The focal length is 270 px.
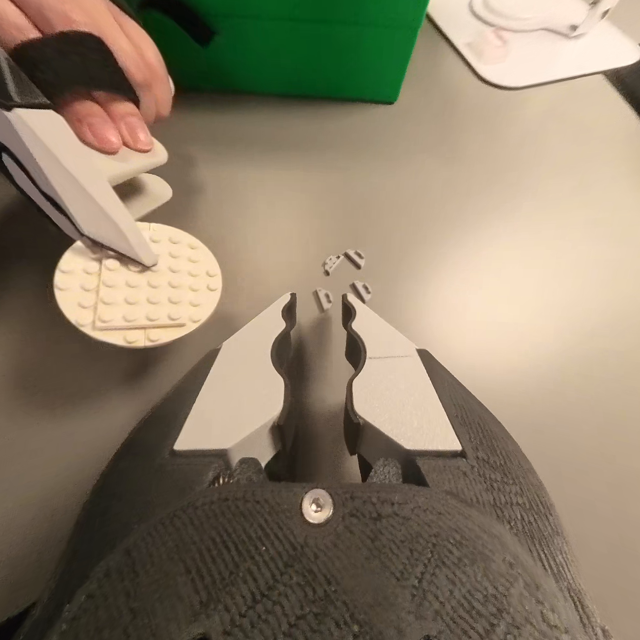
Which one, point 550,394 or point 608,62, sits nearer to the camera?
point 550,394

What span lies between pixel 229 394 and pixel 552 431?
16.5 cm

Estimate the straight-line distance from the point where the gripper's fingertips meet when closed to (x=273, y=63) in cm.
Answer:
20.4

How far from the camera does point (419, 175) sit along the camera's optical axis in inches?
8.11

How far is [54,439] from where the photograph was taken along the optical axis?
139 mm

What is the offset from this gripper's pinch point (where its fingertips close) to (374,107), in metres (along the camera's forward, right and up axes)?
(0.081, 0.048, 0.172)

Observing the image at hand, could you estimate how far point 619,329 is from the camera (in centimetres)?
16.1

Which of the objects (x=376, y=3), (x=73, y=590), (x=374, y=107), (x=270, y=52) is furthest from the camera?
(x=374, y=107)

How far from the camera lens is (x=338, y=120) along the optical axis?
0.749 feet

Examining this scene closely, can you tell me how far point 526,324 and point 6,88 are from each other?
0.849ft

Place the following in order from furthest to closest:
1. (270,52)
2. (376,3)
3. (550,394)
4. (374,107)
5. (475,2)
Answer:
(475,2)
(374,107)
(270,52)
(376,3)
(550,394)

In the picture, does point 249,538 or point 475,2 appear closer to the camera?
point 249,538

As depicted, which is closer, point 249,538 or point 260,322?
point 249,538

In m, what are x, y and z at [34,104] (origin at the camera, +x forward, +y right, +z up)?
(0.099, -0.105, 0.079)

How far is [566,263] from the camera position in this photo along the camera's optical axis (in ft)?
0.584

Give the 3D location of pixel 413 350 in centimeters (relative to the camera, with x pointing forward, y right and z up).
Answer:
(9.4, 3.3, -1.1)

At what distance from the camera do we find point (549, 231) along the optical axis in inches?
7.37

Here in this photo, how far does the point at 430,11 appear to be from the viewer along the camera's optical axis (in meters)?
0.285

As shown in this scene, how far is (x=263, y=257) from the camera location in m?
0.179

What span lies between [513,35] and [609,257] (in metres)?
0.258

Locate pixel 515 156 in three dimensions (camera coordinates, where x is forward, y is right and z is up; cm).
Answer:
(21.4, 15.6, 13.0)

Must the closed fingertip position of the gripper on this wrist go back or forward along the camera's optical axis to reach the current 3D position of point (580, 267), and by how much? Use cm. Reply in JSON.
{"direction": "forward", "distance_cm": 2.3}

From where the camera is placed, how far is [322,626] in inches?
1.48

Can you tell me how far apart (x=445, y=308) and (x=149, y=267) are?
16.1cm

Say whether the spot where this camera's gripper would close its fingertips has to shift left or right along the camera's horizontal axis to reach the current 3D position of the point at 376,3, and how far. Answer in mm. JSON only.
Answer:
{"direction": "right", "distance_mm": 37}

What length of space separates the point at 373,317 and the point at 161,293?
94 mm

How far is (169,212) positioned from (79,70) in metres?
0.086
